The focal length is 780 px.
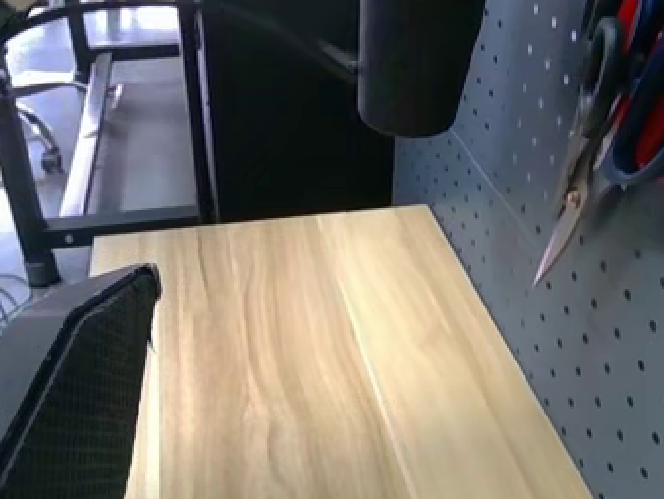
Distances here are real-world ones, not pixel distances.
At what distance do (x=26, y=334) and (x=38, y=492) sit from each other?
0.017 metres

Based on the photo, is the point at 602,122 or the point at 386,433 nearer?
the point at 602,122

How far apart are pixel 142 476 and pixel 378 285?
0.754 feet

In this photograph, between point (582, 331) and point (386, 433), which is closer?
point (582, 331)

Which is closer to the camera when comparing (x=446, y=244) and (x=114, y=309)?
(x=114, y=309)

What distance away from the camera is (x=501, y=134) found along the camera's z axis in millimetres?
496

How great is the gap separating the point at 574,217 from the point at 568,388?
0.419 ft

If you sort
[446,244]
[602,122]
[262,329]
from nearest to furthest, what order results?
[602,122]
[262,329]
[446,244]

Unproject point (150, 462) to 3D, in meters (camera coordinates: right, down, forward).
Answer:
(-0.105, 0.123, 0.452)

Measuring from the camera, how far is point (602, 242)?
37.9cm

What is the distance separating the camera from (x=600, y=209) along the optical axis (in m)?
0.375

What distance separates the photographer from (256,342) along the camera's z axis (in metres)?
0.538

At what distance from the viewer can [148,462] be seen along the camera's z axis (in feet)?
1.483

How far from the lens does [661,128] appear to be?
0.955 ft

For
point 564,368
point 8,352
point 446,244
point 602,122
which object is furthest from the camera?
point 446,244

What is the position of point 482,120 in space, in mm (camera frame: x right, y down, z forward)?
(105, -90, 533)

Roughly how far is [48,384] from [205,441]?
40.8 centimetres

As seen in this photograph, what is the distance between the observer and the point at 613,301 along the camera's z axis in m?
0.374

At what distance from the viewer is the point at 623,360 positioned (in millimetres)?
373

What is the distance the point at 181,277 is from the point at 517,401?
0.272m

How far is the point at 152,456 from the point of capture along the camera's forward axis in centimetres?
45.5

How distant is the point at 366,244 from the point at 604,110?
33.7 cm

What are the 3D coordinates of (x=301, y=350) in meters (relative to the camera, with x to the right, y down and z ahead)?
(-0.020, 0.069, 0.532)
